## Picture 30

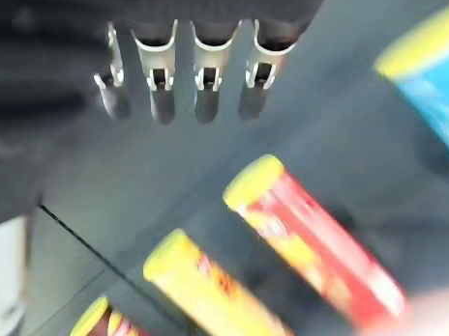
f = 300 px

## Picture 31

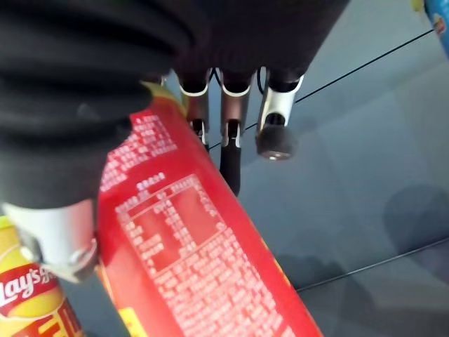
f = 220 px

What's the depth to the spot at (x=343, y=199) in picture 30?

The camera's distance to the spot at (x=343, y=199) in picture 30 comes out to 486 mm.

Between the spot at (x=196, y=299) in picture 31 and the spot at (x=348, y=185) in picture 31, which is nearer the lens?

From the camera's viewpoint, the closer of the spot at (x=348, y=185) in picture 31 and the spot at (x=196, y=299) in picture 31 is the spot at (x=196, y=299) in picture 31.

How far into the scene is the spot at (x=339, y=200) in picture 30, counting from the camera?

The spot at (x=339, y=200) in picture 30 has a depth from the camera of 487 mm.

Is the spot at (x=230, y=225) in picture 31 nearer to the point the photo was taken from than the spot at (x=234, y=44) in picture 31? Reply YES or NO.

NO

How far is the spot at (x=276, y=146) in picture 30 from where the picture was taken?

Relative to the camera, the spot at (x=276, y=146) in picture 30 sits at a depth of 451 mm.

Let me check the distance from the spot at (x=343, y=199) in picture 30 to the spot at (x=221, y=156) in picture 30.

From the spot at (x=343, y=199) in picture 30 to the spot at (x=221, y=156) in picture 30 it is 199 mm.

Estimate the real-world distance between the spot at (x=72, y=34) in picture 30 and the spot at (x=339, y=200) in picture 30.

The estimated distance from the spot at (x=339, y=200) in picture 30 to the spot at (x=72, y=34) in picture 30 is 480 mm.

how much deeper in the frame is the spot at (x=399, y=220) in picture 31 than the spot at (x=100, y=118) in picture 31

The spot at (x=399, y=220) in picture 31 is farther from the camera than the spot at (x=100, y=118) in picture 31 by 223 mm.

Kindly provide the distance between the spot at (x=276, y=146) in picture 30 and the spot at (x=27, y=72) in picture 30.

The distance separating the spot at (x=276, y=146) in picture 30 and the spot at (x=27, y=72) in picture 30 is roughly 411 mm.

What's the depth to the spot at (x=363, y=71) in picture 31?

From where the picture was taken, the spot at (x=363, y=71) in picture 31 is about 261 mm away.

